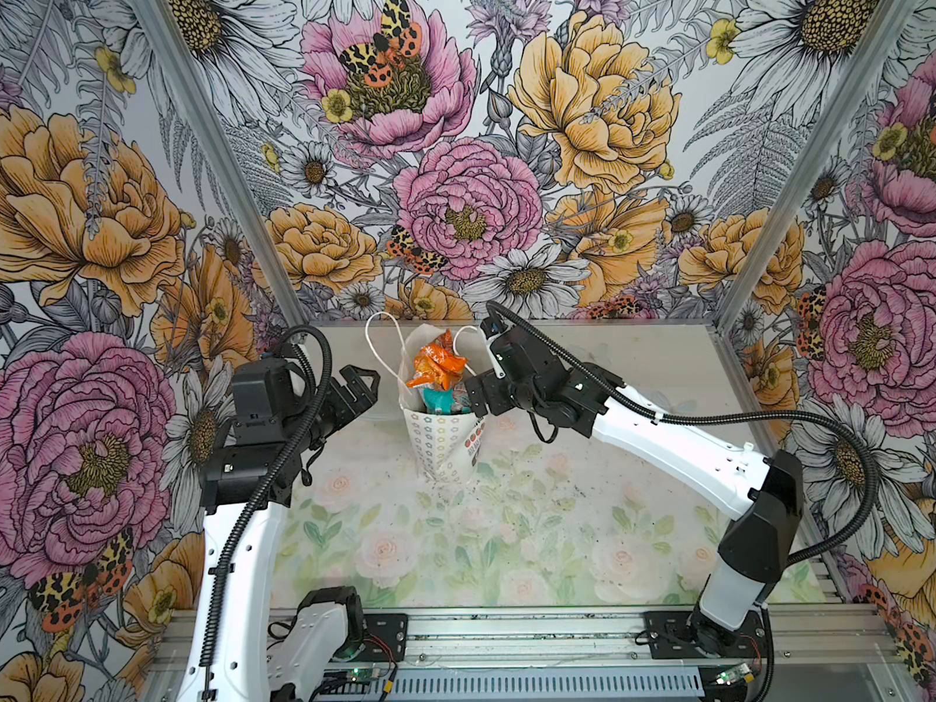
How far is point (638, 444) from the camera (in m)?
0.512
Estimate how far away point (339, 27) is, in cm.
75.8
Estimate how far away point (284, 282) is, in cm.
114.8
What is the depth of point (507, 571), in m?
0.826
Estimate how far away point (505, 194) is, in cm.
98.9
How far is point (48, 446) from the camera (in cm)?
56.5
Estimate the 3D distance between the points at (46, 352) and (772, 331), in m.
1.344
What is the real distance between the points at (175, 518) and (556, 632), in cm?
69.9
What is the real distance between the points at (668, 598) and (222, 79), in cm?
124.2
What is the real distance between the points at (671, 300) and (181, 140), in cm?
116.2
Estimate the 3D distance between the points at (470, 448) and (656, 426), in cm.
48.2
